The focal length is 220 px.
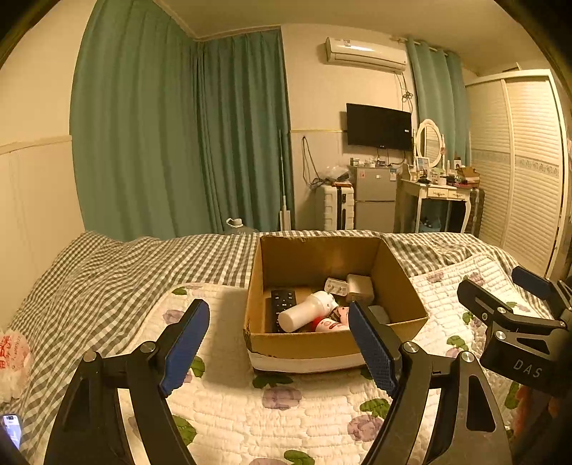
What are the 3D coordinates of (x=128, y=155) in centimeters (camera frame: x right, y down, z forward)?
(-88.5, -53.2, 101.3)

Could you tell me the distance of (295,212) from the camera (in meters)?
2.29

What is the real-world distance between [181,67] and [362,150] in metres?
1.99

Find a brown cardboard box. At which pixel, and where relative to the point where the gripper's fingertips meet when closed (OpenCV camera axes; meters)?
[404, 282], offset (0.184, 0.020, 0.146)

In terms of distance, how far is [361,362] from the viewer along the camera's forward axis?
0.24 metres

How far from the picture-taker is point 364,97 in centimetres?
176.5

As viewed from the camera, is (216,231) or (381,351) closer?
(381,351)

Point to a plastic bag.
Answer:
(14, 357)

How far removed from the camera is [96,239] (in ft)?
2.19

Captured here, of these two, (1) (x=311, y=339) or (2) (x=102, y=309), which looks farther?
(2) (x=102, y=309)

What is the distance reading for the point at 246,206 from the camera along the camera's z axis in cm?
232.3

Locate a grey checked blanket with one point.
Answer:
(107, 272)

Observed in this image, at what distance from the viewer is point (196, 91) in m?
1.79

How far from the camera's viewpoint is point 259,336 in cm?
20.6

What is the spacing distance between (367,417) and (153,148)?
1.68 metres

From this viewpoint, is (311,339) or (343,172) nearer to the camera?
(311,339)

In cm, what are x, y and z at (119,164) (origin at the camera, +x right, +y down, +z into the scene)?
(-89.0, -45.4, 94.2)

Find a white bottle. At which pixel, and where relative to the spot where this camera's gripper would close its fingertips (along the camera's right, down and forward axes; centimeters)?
(306,311), offset (4.2, 6.2, 17.6)

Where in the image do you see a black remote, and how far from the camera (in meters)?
(282, 300), 0.362 meters

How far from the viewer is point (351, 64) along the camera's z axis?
63.52 inches

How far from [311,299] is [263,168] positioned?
2064 millimetres

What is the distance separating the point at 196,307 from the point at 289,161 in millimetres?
2193
